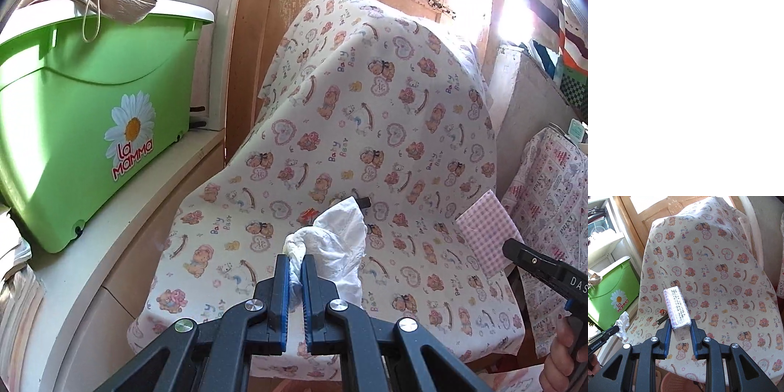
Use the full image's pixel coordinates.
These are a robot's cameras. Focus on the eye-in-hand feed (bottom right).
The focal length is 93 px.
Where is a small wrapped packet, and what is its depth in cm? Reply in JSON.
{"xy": [677, 309], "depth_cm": 12.0}
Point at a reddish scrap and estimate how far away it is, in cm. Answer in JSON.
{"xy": [663, 311], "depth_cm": 36.4}
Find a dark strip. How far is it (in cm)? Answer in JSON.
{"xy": [662, 320], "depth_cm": 33.7}
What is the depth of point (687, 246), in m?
0.232
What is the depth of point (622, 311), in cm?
46.2
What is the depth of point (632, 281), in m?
0.529
